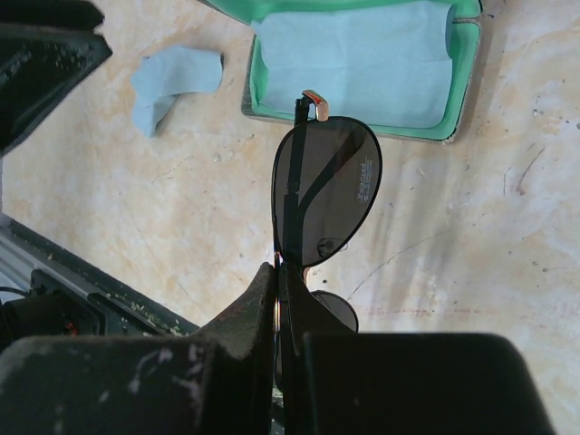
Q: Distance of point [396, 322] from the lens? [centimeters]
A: Roughly 23.7 cm from the viewpoint.
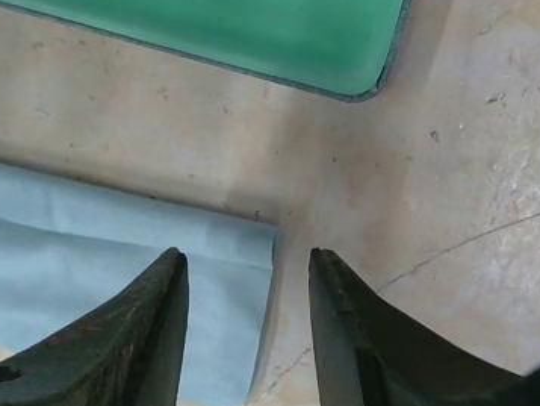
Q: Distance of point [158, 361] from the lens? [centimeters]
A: Roughly 10.1 cm from the viewpoint.
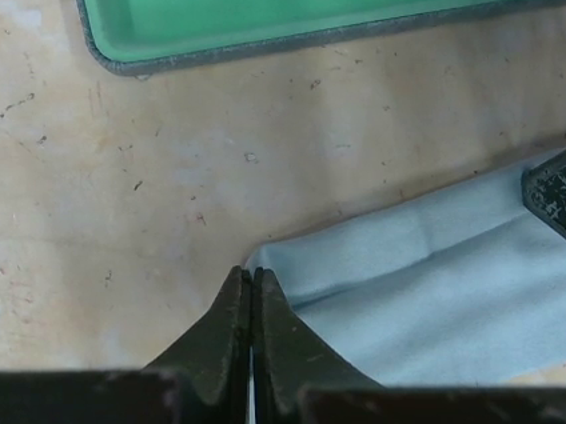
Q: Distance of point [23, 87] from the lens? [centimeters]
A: Roughly 13.7 cm from the viewpoint.
